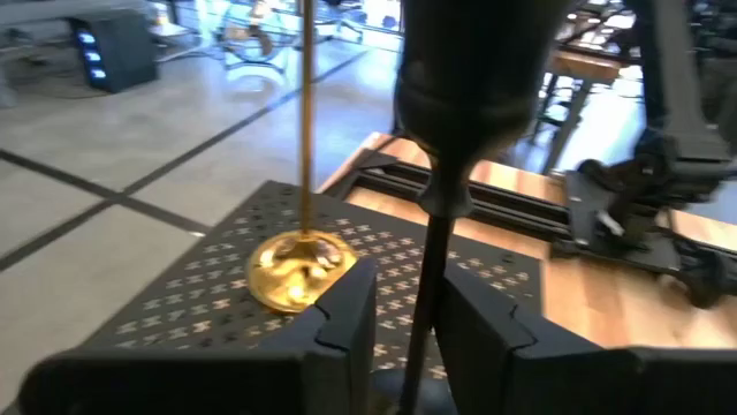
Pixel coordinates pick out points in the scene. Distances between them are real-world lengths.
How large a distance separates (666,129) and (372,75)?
3644 mm

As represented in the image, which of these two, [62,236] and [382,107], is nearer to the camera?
[62,236]

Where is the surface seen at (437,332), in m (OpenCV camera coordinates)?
(0.017, 0.031, 0.097)

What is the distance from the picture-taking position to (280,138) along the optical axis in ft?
8.266

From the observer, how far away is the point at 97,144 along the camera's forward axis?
2.233 meters

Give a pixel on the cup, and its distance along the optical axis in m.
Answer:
[478,69], 0.059 m

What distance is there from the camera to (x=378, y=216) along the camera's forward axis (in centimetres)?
28.2

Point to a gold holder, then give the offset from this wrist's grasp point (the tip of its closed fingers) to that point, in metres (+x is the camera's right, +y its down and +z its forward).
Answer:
(297, 265), offset (-0.052, 0.012, 0.105)

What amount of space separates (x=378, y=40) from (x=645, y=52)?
172.48 inches

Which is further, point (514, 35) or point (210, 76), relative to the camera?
point (210, 76)

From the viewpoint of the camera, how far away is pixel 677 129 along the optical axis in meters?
0.396

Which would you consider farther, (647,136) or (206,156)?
(206,156)

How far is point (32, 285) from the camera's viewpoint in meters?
1.376

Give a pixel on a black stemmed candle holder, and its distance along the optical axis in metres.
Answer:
[435, 249], 0.086 metres

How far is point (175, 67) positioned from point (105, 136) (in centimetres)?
146.5

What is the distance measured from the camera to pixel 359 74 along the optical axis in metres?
3.791

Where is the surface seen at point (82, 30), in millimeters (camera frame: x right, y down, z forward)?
(-2083, -1304, 2661)

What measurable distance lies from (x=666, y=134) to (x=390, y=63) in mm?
4096

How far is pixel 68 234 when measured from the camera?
1.602 meters

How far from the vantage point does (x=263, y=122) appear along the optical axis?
2.695 m
